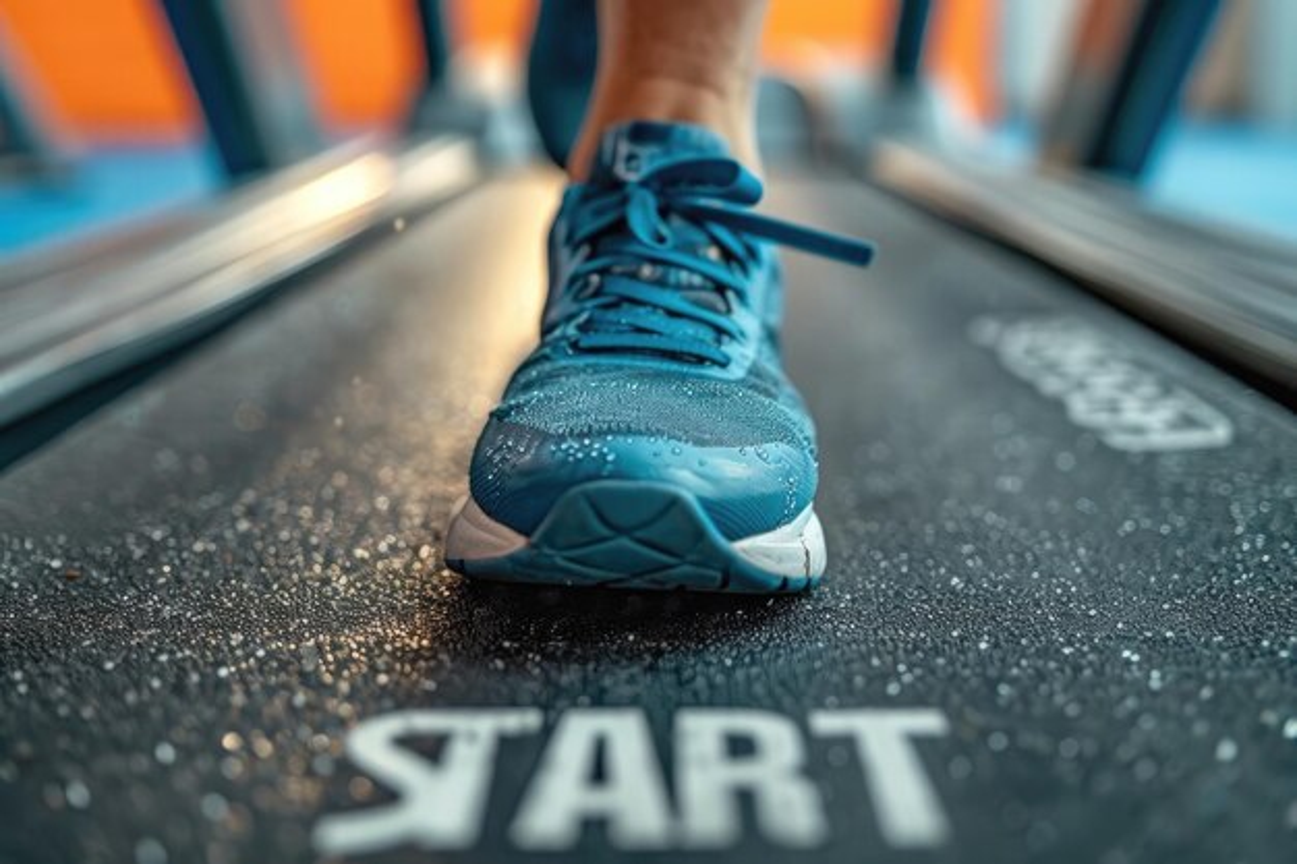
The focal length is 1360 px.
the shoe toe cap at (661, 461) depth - 373 millimetres
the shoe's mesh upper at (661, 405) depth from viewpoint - 397 millimetres
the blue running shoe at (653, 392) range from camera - 405 millimetres
